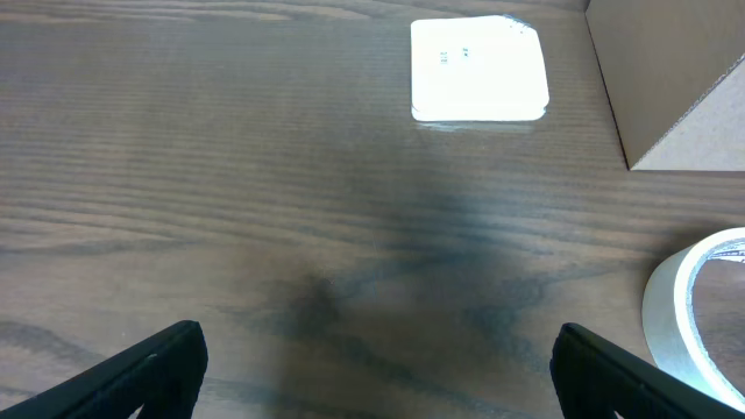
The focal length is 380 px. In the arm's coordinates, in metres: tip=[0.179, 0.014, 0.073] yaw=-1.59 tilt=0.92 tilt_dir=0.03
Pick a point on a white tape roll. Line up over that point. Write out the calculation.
White tape roll: pixel (683, 361)
Spot straight below the gripper: (383, 367)
Offset right in the picture ≈ 0.120 m
Offset up in the picture ≈ 0.000 m
Picture right, in the arm's axes = (cos(yaw), sin(yaw)) = (cos(-1.59), sin(-1.59)) = (-0.019, -1.000)
Picture up, in the arm's axes = (-sin(yaw), cos(yaw)) = (1.000, -0.019)
Move = offset right × picture right + offset up × picture up = 0.120 × (-0.019, -1.000) + 0.000 × (1.000, -0.019) = (-0.002, -0.120) m
New position = tip + move = (0.179, 0.014) + (-0.002, -0.120) = (0.177, -0.106) m
Length of the move = √((-0.002)² + (-0.120)²) = 0.120 m
Lined up before moving (within 0.02 m)? 0.120 ≥ 0.02, so no
